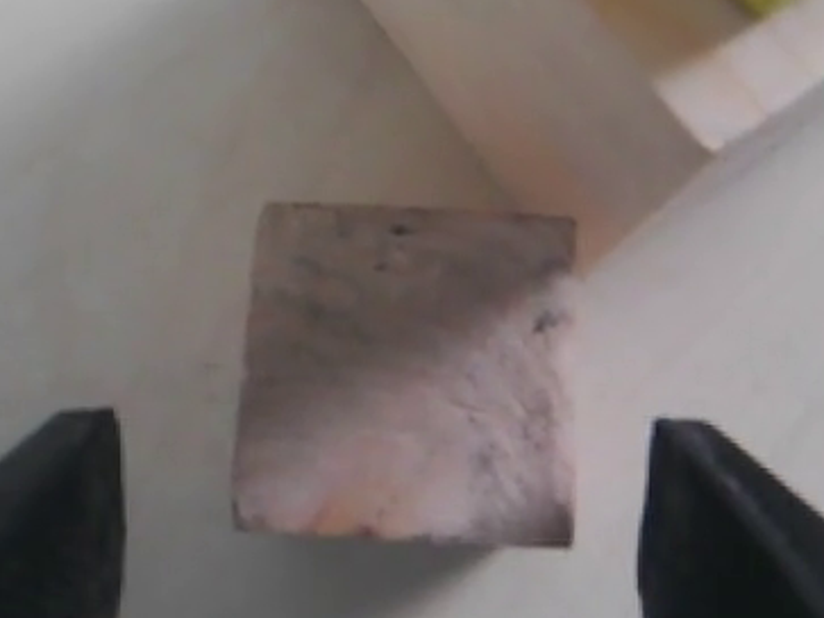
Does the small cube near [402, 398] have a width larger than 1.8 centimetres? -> yep
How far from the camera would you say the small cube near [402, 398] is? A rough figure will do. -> Looks like 13 centimetres.
